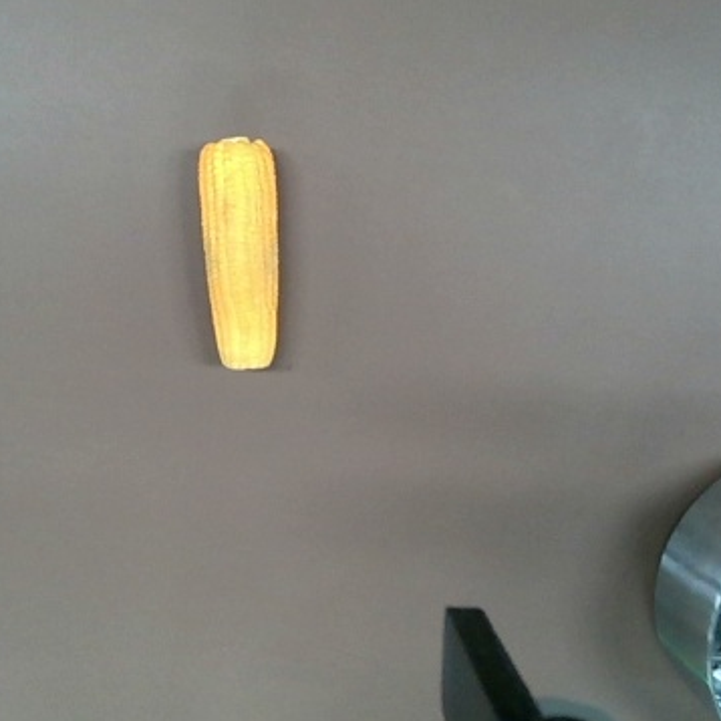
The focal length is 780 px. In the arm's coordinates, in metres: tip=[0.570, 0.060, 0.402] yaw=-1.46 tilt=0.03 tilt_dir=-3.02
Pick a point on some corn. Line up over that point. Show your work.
Corn: pixel (238, 176)
Where the gripper would land: (251, 349)
Gap right in the image ~ -0.005 m
Gap up in the image ~ 0.114 m
Image right, in the arm's axes = (cos(yaw), sin(yaw)) = (cos(-1.46), sin(-1.46)) = (0.111, -0.994)
Image up, in the arm's axes = (-sin(yaw), cos(yaw)) = (0.994, 0.111)
Move = gap right * image right + gap up * image up = -0.005 * (0.111, -0.994) + 0.114 * (0.994, 0.111) = (0.113, 0.018) m
New position = tip + move = (0.570, 0.060) + (0.113, 0.018) = (0.683, 0.078) m
Length of the move = sqrt(0.113**2 + 0.018**2) = 0.114 m
Lined up to begin with (within 0.02 m)? 0.114 >= 0.02, so no
